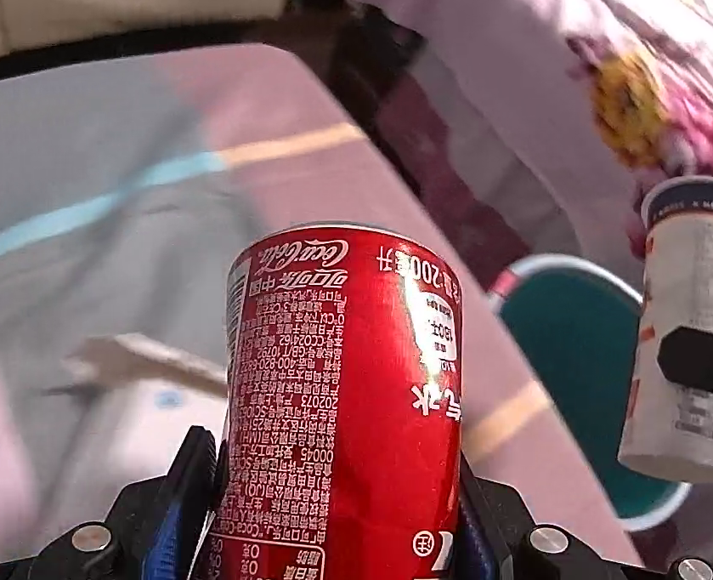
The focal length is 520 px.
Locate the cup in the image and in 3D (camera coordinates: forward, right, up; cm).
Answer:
(700,281), at (15.7, 12.3, 0.5)

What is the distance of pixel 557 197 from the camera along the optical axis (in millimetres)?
567

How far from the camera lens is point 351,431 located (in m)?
0.09

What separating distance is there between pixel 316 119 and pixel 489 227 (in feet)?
1.31

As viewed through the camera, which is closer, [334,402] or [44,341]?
[334,402]

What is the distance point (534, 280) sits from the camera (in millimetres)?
428

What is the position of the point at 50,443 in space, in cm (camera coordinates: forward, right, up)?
(18.7, -12.9, -6.4)

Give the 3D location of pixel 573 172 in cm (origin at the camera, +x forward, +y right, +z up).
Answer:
(54.2, 24.4, 13.3)

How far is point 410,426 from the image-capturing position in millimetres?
88

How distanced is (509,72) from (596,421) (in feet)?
1.33

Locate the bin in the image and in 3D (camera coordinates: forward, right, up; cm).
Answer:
[578, 321], at (47.5, 21.6, -2.8)

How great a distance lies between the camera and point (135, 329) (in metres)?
0.23

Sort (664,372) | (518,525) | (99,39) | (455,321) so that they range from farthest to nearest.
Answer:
(99,39) > (664,372) > (455,321) > (518,525)

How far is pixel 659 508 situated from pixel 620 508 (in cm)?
7.8

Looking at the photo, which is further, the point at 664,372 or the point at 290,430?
the point at 664,372

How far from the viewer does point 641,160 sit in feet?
1.54

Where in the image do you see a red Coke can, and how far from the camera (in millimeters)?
(340, 465), 83 millimeters

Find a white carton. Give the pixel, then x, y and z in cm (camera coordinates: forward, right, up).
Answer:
(136, 389), at (19.3, -8.7, -3.9)

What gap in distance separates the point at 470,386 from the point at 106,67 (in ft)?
1.06

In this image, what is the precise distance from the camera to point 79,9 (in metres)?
0.83

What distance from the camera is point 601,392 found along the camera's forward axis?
1.597ft
